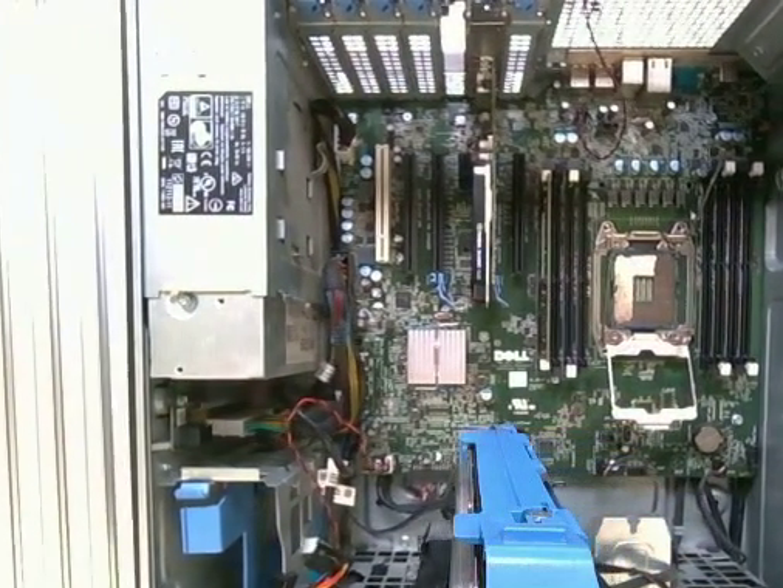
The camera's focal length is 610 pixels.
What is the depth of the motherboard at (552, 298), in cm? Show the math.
True span ≈ 29.2 cm
Endpoints: (549, 90), (556, 475)
Span in pixels = √((556 − 549)² + (475 − 90)²) = 385 px
Depth = focal length × true span / span in pixels = 610 × 29.2 / 385 = 46.3 cm
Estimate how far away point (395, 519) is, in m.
0.48
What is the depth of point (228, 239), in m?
0.32
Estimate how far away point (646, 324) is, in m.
0.46
